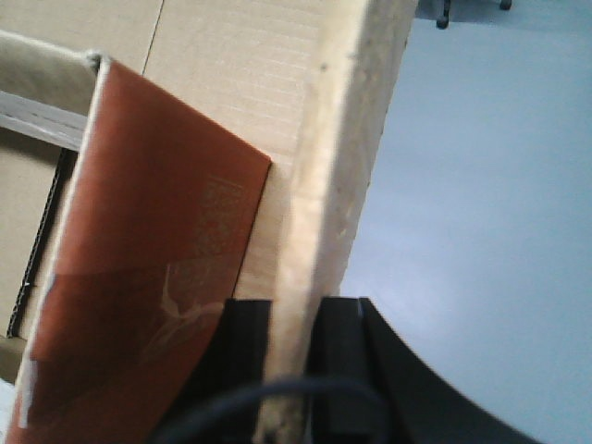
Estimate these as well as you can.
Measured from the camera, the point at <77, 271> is 0.134 m away.
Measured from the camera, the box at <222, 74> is 0.286 m away.
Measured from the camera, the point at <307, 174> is 0.103 m away.
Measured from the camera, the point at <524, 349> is 1.005 m away.
